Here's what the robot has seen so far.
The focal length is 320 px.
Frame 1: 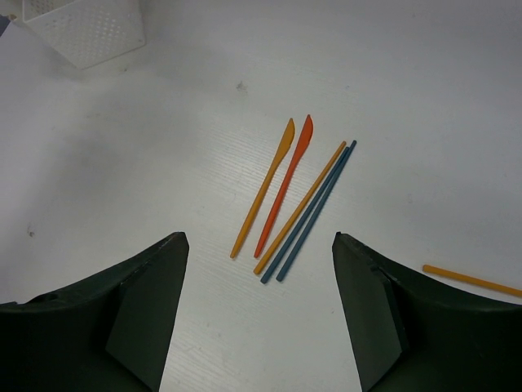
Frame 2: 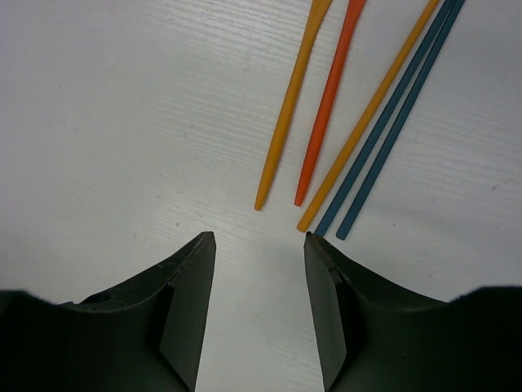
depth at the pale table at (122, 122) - 236 mm.
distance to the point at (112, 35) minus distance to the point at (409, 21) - 37 mm.
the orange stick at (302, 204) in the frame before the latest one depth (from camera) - 373 mm.
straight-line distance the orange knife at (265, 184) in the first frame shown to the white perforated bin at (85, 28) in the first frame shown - 334 mm.
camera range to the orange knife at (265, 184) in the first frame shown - 389 mm.
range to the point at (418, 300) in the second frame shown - 72 mm.
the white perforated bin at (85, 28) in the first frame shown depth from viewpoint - 440 mm.
